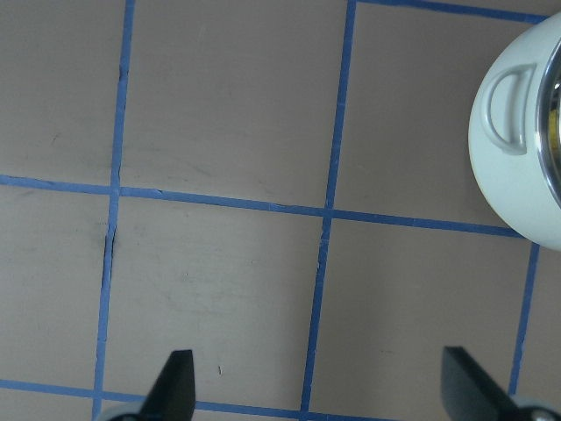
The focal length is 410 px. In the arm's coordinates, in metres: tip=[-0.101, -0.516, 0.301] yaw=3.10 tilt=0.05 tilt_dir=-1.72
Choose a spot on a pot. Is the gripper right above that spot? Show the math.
Pot: at (514, 151)
Going straight down, the gripper lands at: (292, 248)
Error right in the image ≈ 0.180 m
Error up in the image ≈ 0.096 m
Image right, in the arm's axes = (cos(yaw), sin(yaw)) = (cos(3.10), sin(3.10)) = (-0.999, 0.042)
Image up, in the arm's axes = (-sin(yaw), cos(yaw)) = (-0.042, -0.999)
Move = error right * image right + error up * image up = 0.180 * (-0.999, 0.042) + 0.096 * (-0.042, -0.999) = (-0.184, -0.088) m
Target = tip + move = (-0.101, -0.516) + (-0.184, -0.088) = (-0.285, -0.604) m
Length of the move = sqrt((-0.184)^2 + (-0.088)^2) = 0.204 m
Lined up (within 0.02 m)? 0.204 >= 0.02, so no
